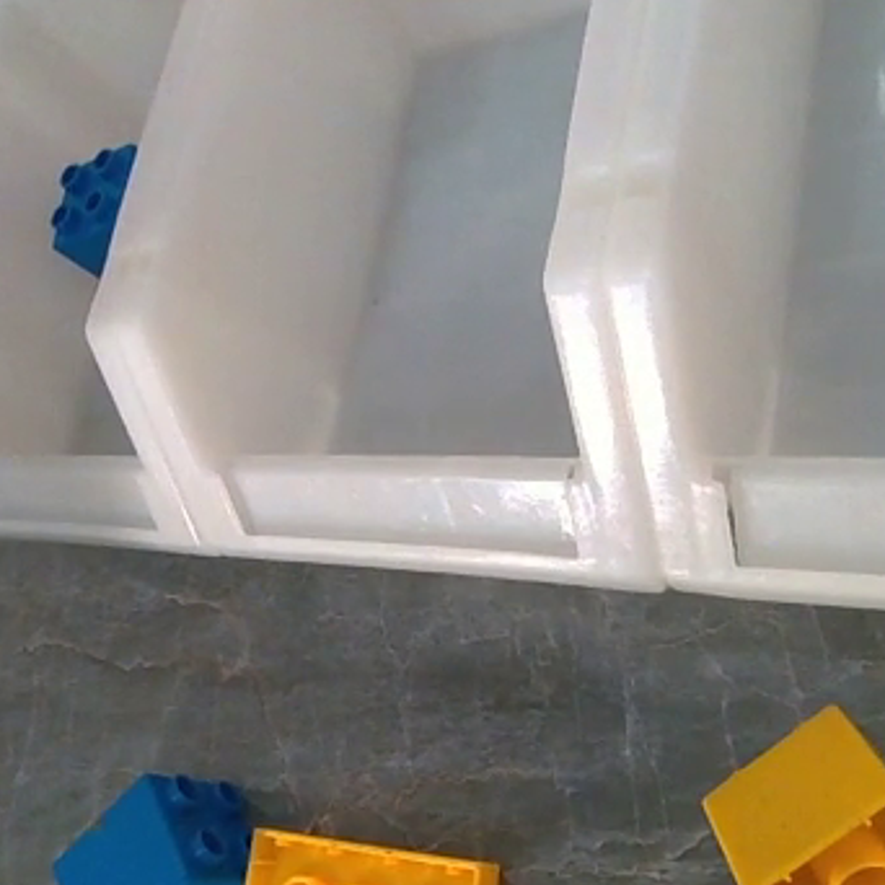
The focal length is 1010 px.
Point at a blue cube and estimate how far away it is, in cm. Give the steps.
Location: (91, 185)
Edges: (72, 260), (102, 151)
Apparent span = sqrt((102 - 72)^2 + (260 - 151)^2) = 113 px
Physical span ≈ 3.7 cm
Depth = focal length * physical span / apparent span = 1010 * 3.7 / 113 = 33.1 cm
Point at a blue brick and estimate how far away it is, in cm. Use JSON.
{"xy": [148, 881], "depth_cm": 24.1}
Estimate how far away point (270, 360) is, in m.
0.267
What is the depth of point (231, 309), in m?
0.254
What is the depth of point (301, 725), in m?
0.269
